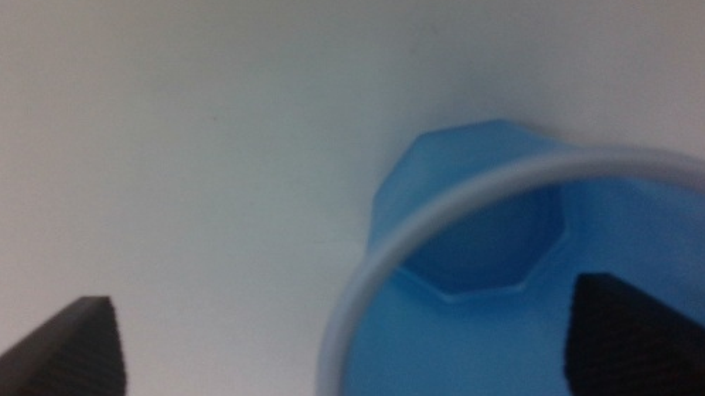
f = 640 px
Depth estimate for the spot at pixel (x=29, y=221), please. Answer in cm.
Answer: 15.9 centimetres
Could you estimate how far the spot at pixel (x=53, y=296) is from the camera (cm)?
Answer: 16.5 centimetres
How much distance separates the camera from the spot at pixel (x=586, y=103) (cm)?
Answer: 14.5 centimetres
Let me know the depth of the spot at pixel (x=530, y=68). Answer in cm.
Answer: 14.3 centimetres
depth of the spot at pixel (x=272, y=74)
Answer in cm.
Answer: 14.6 centimetres
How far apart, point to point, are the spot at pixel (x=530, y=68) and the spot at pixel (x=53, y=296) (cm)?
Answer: 13.1 centimetres
